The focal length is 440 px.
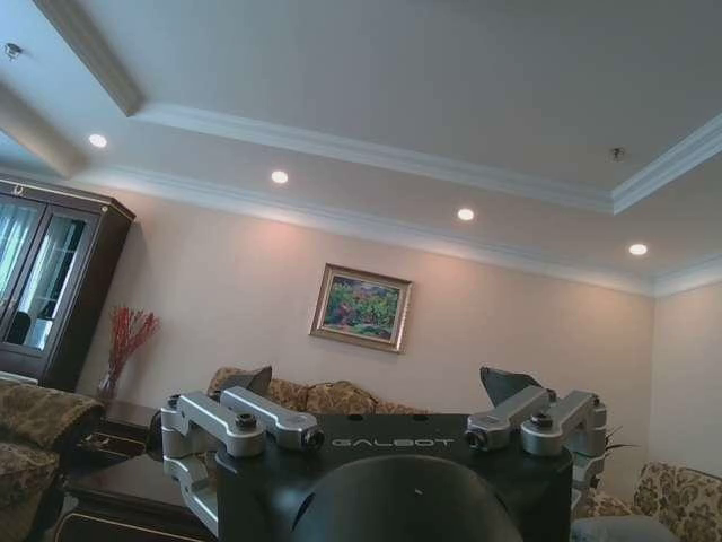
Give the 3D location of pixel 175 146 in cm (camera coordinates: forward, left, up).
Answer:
(331.4, 136.4, 96.8)

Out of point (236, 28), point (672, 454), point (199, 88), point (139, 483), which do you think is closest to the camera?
point (139, 483)

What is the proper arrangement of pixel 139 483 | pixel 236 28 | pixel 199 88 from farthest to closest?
1. pixel 199 88
2. pixel 236 28
3. pixel 139 483

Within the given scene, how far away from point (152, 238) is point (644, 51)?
3636 mm

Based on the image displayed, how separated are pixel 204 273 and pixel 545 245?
9.542ft

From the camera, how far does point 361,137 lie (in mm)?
2913

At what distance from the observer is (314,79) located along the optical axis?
7.950 feet

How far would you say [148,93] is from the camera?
2.895 meters

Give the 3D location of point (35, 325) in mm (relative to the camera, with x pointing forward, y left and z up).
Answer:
(3268, 2402, -387)

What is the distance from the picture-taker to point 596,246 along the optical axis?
11.621ft

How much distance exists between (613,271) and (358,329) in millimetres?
2314

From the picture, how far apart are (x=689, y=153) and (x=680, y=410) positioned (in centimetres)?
204.5

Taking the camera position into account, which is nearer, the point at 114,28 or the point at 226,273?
the point at 114,28

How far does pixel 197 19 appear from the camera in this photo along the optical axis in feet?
7.053

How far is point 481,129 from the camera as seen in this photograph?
2554 millimetres

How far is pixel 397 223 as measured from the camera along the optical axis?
12.735 ft

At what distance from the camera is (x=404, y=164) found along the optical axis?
2.959m

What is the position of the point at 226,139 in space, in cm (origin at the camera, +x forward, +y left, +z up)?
(304.0, 89.7, 93.2)

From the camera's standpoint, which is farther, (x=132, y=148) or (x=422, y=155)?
(x=132, y=148)

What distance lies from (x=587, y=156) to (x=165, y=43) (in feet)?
8.151

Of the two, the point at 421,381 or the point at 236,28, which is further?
the point at 421,381

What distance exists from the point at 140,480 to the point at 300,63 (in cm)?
208.5

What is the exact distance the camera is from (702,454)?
3.001 metres
